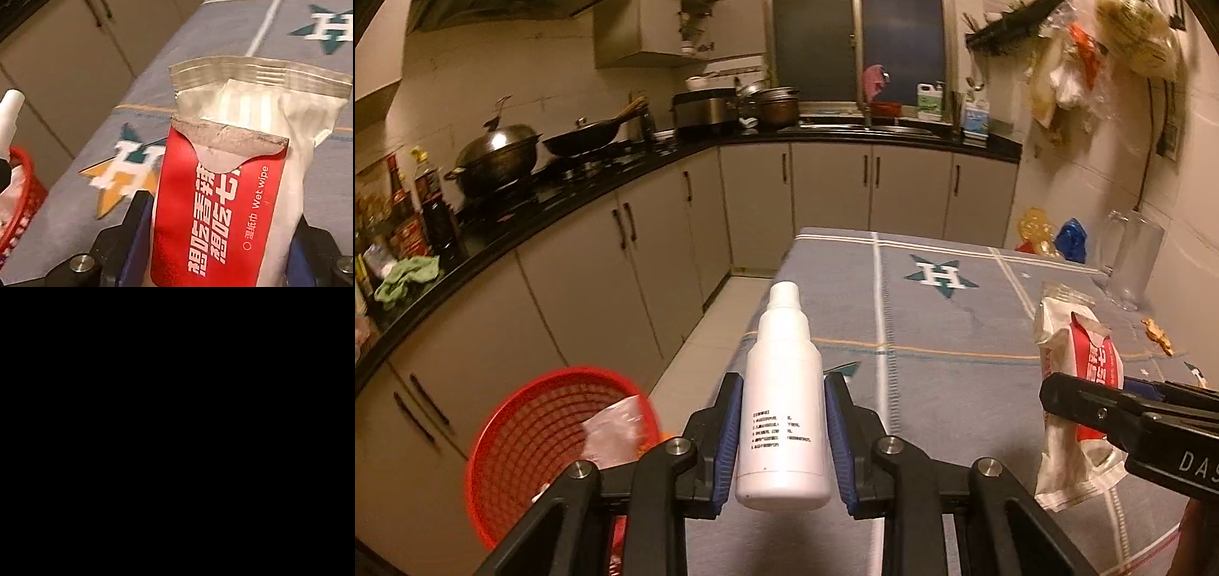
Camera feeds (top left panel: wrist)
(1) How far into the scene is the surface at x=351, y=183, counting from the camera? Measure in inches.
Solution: approximately 8.4 inches
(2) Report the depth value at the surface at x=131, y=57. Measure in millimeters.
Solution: approximately 1202 millimeters
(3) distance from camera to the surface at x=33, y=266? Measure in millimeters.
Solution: approximately 266 millimeters
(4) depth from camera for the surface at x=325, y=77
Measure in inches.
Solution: approximately 4.1 inches
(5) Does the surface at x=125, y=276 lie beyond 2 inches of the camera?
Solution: yes
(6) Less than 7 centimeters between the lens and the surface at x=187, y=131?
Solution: no
